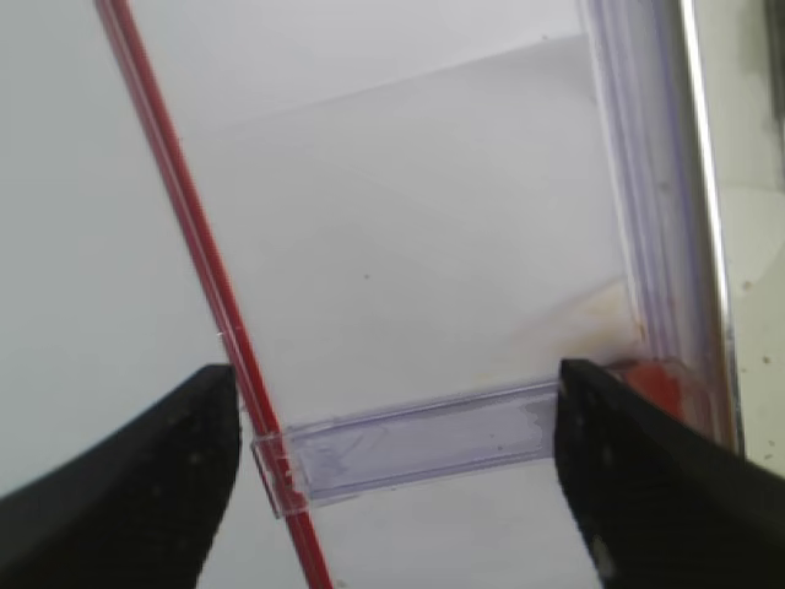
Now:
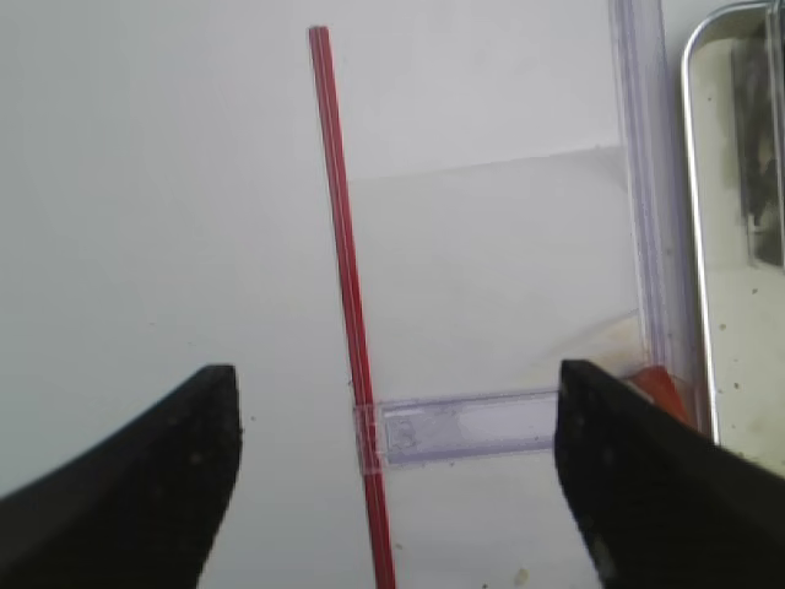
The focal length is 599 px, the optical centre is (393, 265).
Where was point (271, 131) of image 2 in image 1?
[48, 78]
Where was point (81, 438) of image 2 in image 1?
out of view
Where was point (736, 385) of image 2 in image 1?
[766, 360]
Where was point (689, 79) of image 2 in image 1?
out of view
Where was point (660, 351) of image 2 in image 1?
[658, 325]
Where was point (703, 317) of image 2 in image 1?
[717, 274]
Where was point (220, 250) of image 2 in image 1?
[25, 261]
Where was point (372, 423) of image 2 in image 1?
[281, 457]
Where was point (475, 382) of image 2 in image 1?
[408, 391]
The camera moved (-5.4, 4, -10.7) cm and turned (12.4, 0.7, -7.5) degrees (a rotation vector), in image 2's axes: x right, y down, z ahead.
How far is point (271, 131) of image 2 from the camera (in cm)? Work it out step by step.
Same point in image 1: (48, 78)
Lens distortion: small
Corrected for the turn = (48, 78) rotated by (-12.4, -0.7, 7.5) degrees = (74, 171)
Shift in x = 74 - 271 = -197 px
Pixels from centre = 74 - 393 = -319 px
Depth = (focal length * move right - pixels from centre * move ahead) / shift = (599 * (-5.4) - (-319) * (-10.7)) / (-197) = (-3234.6 - 3413.3) / (-197) = -6647.9 / (-197) = 33.7 cm
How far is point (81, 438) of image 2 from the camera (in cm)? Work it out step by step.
Same point in image 1: out of view, so can't triangulate
Depth by eye: about 36.0 cm
